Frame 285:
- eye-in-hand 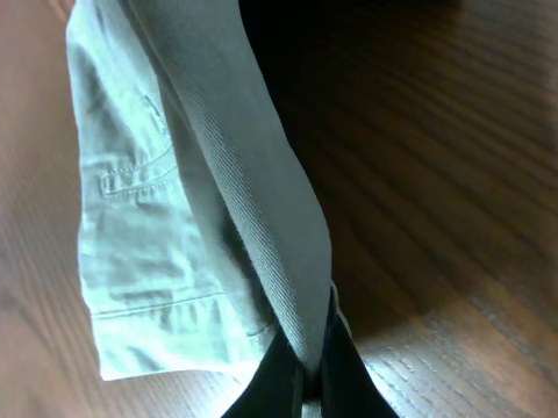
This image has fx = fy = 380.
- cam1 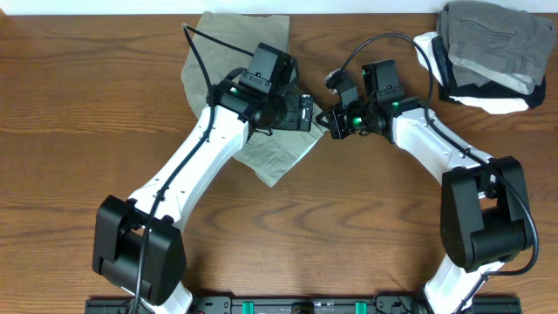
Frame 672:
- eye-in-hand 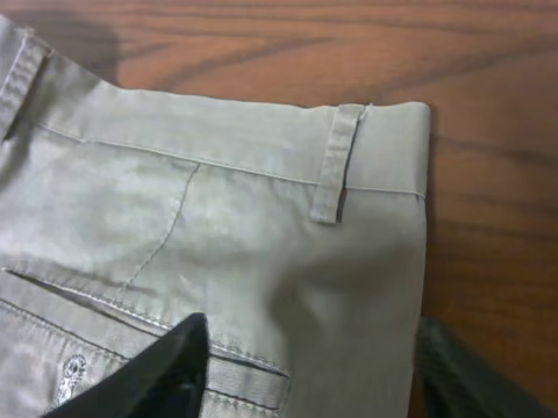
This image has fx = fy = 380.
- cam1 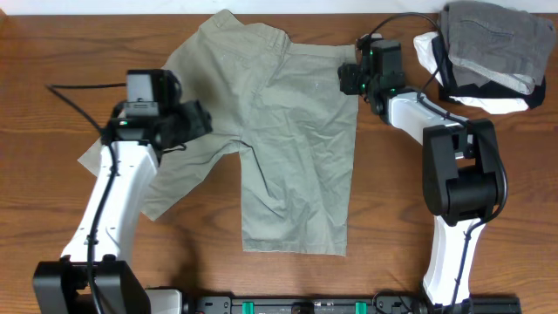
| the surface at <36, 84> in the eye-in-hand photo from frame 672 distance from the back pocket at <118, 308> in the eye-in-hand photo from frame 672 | 140 millimeters. |
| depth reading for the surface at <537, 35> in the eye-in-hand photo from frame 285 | 153 millimeters. |
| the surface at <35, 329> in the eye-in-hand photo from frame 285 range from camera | 292 millimeters. |
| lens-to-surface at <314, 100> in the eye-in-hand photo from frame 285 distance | 206 millimeters. |
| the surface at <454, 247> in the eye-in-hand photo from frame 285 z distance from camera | 154 millimeters. |
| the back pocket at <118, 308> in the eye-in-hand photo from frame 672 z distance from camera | 160 millimeters. |
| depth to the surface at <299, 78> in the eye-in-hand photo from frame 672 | 178 millimeters. |
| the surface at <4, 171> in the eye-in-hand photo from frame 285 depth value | 366 millimeters. |
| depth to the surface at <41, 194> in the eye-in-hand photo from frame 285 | 326 millimeters. |
